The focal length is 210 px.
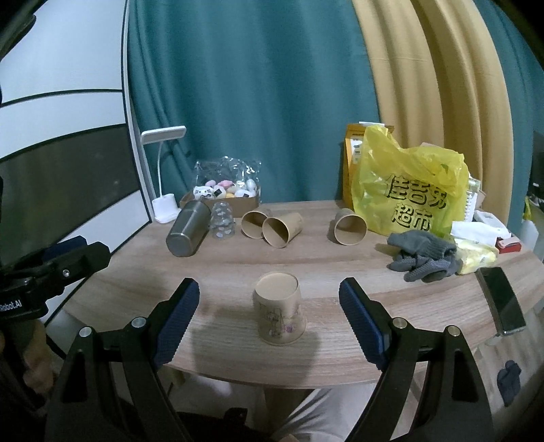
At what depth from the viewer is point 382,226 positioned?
0.460 meters

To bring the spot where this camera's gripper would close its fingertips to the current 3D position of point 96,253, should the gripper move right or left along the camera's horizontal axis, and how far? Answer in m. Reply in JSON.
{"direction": "left", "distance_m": 0.122}

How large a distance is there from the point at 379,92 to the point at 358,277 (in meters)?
0.596

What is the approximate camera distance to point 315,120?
22.88 inches

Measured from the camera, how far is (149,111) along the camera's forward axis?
55.4 centimetres

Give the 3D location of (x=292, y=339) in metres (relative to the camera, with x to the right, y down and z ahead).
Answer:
(0.029, 0.157, 0.252)

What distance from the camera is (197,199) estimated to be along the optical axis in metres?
0.628

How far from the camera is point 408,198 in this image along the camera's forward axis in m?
0.418

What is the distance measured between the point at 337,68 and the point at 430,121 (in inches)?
14.49

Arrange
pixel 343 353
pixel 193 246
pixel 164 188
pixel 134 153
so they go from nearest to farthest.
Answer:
pixel 343 353
pixel 193 246
pixel 134 153
pixel 164 188

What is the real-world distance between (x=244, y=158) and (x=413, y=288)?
616 mm

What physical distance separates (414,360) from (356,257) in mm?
377

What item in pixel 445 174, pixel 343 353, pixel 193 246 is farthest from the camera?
pixel 193 246

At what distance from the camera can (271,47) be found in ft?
1.598

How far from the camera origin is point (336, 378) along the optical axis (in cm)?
19.1

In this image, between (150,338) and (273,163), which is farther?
(273,163)

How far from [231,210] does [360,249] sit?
1.149 ft

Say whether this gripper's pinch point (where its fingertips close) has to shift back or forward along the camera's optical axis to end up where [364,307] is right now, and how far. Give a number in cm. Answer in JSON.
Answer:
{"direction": "back", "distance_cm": 4.5}

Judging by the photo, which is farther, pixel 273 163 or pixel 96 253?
pixel 273 163

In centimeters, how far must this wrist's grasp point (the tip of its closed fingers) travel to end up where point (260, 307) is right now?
12.6

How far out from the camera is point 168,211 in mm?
698

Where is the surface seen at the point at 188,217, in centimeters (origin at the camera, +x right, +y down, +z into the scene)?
(-21.0, -1.7, 49.5)

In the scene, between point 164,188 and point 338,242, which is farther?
point 164,188

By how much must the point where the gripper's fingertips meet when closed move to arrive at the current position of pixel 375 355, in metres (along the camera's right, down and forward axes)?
(0.041, 0.017, -0.065)

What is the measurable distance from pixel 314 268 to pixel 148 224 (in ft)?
2.013

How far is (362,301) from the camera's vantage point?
89 mm

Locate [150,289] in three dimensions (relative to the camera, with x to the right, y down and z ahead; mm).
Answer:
(-252, 136, 366)
